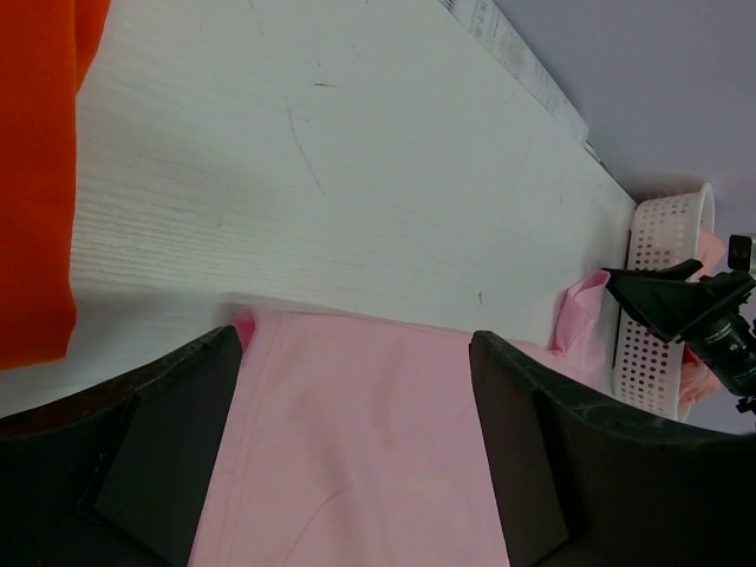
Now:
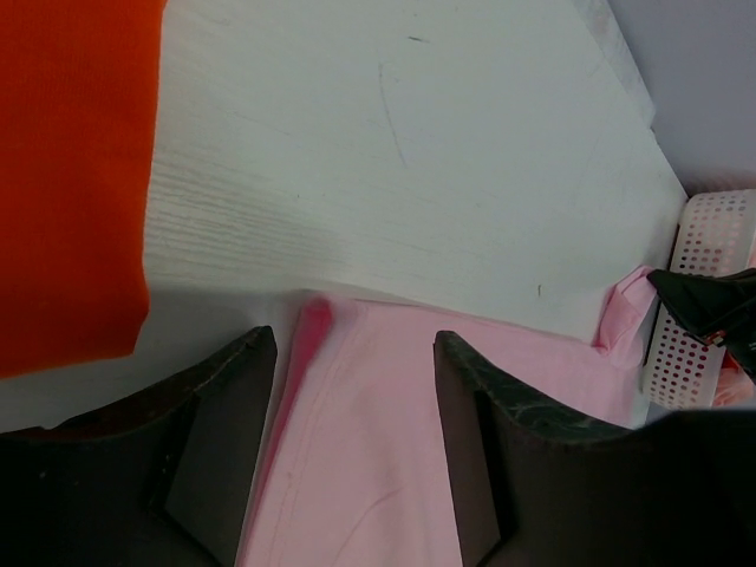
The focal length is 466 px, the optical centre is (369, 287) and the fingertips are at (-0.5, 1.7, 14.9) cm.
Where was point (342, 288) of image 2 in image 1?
[268, 301]
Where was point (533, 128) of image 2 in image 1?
[453, 152]
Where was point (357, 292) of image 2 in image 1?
[284, 304]
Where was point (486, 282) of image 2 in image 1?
[419, 292]
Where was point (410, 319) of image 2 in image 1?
[342, 327]
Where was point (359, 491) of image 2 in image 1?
[307, 489]
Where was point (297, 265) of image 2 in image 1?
[223, 282]
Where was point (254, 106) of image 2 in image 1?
[172, 151]
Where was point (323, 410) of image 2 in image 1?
[259, 412]
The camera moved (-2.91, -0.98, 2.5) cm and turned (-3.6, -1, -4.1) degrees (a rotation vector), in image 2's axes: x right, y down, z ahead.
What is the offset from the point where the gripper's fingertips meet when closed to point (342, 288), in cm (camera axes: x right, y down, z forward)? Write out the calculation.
In image 1: (268, 301)
Lens distortion: small
Corrected for the turn = (268, 301) rotated by (3.6, 1, 4.1) degrees = (277, 265)
Parallax in x = 277 − 342 = -65 px
Pixels from centre = 277 − 369 = -92 px
Depth = (focal length × move right − pixels from centre × move ahead) ÷ parallax = (466 × (-2.91) − (-92) × 2.5) ÷ (-65) = (-1356.06 − (-230)) ÷ (-65) = -1126.06 ÷ (-65) = 17.3 cm
Right of the camera = (x − centre x) × depth ÷ focal length = (342 − 369) × 17.3 ÷ 466 = -1.0 cm
Down from the camera = (y − centre y) × depth ÷ focal length = (288 − 287) × 17.3 ÷ 466 = 0.0 cm
From the fingertips = (right, down, depth) − fingertips = (-1.0, 0.0, 17.3) − (-0.5, 1.7, 14.9) = (-0.5, -1.7, 2.4) cm
If I closed now, would that point be between the fingertips? no
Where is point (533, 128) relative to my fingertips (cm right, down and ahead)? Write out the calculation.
In image 1: (453, 152)
Lens distortion: small
Corrected for the turn = (453, 152) rotated by (3.6, 1, 4.1) degrees = (474, 126)
Parallax in x = 474 − 533 = -59 px
Pixels from centre = 474 − 369 = 105 px
Depth = (focal length × move right − pixels from centre × move ahead) ÷ parallax = (466 × (-2.91) − 105 × 2.5) ÷ (-59) = (-1356.06 − 262.5) ÷ (-59) = -1618.56 ÷ (-59) = 27.4 cm
Right of the camera ≈ 9.8 cm
Down from the camera ≈ -9.5 cm
From the fingertips = (right, down, depth) − fingertips = (9.8, -9.5, 27.4) − (-0.5, 1.7, 14.9) = (10.3, -11.2, 12.5) cm
If I closed now, would that point be between the fingertips? no
